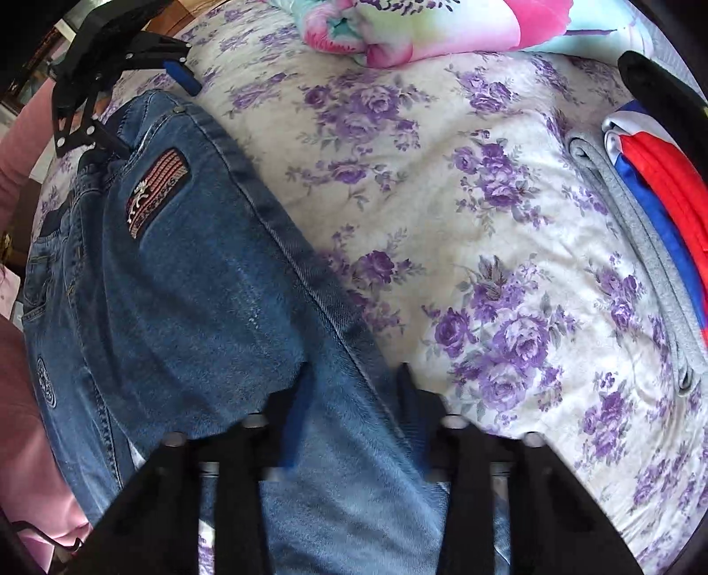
* **the spot at pixel 476,296 camera distance:** 0.114m
* **lens-to-spot at pixel 434,205 distance:** 0.121m
* **Euclidean the spot at pixel 476,296–the spot at pixel 269,158:** 0.126m
* **Euclidean the spot at pixel 434,205–the spot at pixel 425,354:** 0.070m
